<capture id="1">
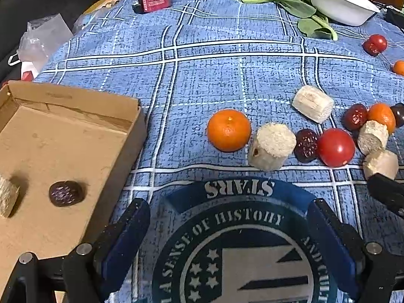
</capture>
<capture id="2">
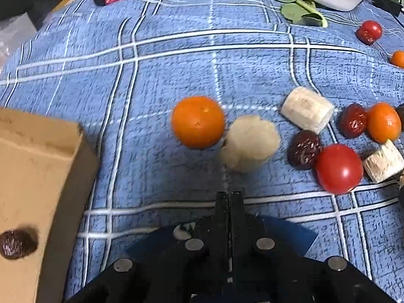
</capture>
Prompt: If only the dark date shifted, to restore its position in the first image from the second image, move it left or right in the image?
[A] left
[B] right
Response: A

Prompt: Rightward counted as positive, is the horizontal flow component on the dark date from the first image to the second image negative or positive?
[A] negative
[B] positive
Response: B

